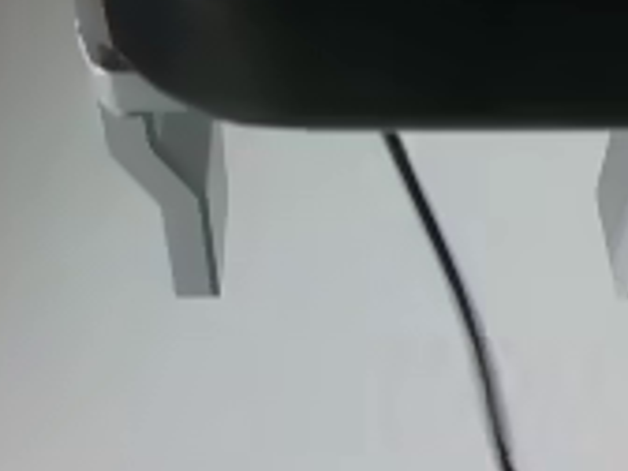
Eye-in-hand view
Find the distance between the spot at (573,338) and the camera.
373 millimetres.
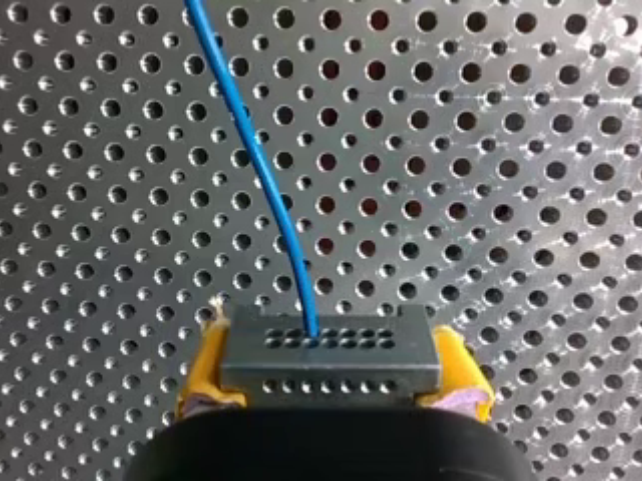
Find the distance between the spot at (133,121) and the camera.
281 millimetres.
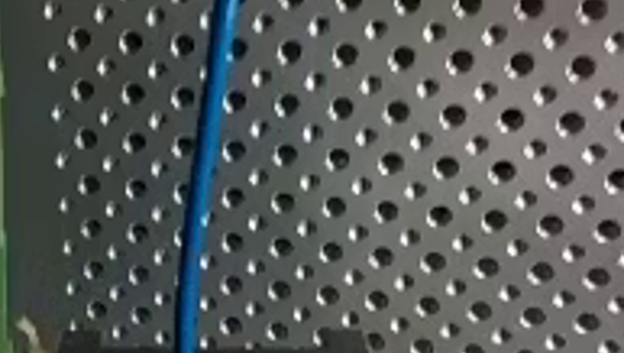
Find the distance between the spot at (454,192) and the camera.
378 millimetres.
